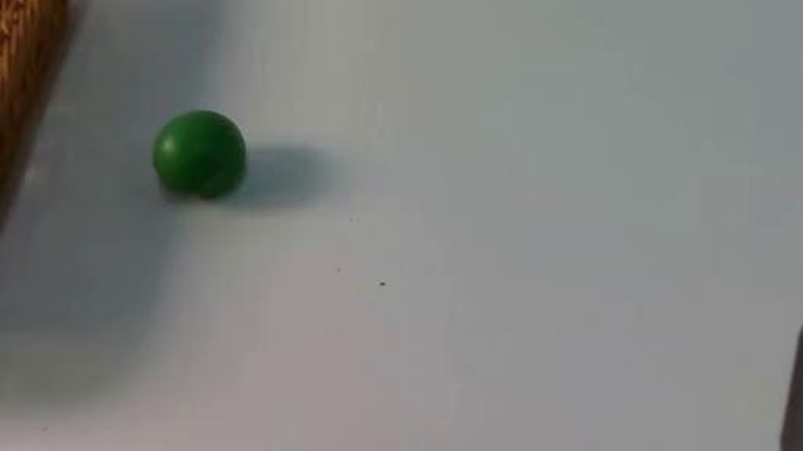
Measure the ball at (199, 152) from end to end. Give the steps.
Real size ≈ 4.3 cm
Opposite edges: (199, 110), (199, 197)
Apparent size = 197 − 110 = 87 px
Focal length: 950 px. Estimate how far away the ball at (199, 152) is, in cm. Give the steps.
Depth = focal length × real size ÷ apparent size = 950 × 4.3 ÷ 87 = 47.0 cm
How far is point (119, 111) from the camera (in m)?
0.53
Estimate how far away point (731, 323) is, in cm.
41.8
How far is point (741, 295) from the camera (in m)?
0.43
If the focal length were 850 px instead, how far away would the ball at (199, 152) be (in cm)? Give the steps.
Depth = focal length × real size ÷ apparent size = 850 × 4.3 ÷ 87 = 42.0 cm
